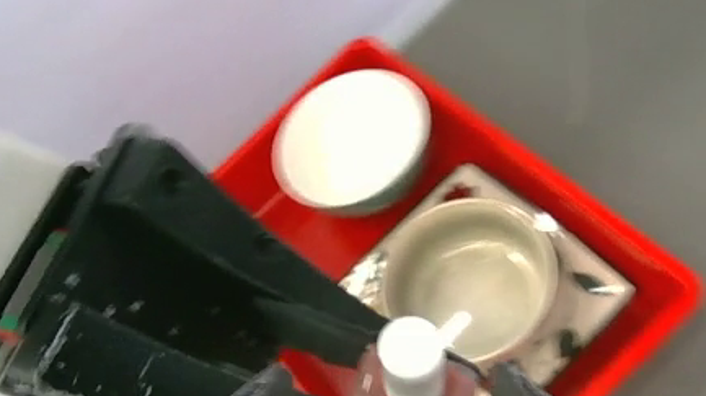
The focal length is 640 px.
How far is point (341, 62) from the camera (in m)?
0.665
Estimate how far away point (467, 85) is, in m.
0.703
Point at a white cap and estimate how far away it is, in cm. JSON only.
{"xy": [411, 347], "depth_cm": 17.3}
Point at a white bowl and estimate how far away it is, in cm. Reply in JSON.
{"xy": [353, 137], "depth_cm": 63.0}
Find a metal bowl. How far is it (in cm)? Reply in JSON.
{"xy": [473, 268], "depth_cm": 57.4}
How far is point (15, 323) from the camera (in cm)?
15.0
